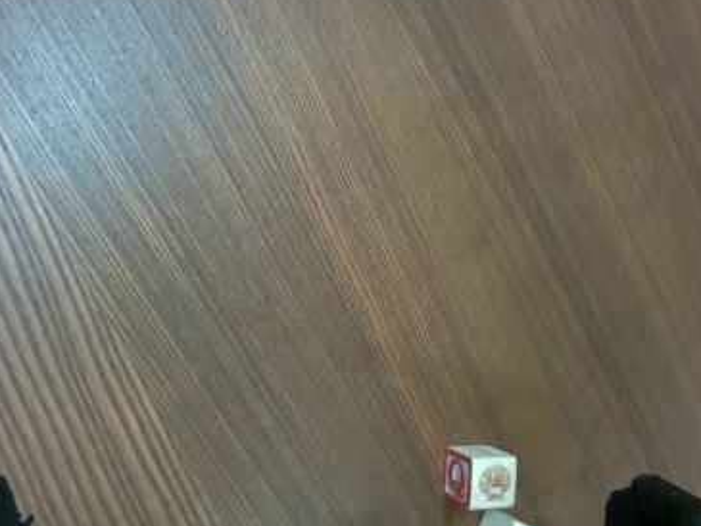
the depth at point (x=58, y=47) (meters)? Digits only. 0.303
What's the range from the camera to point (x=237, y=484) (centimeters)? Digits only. 32.5
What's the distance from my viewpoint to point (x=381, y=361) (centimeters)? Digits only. 36.1
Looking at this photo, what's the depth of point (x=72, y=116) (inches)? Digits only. 11.9
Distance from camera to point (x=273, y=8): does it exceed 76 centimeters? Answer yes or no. no
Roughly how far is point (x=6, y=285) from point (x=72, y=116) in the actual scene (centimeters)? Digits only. 8.8
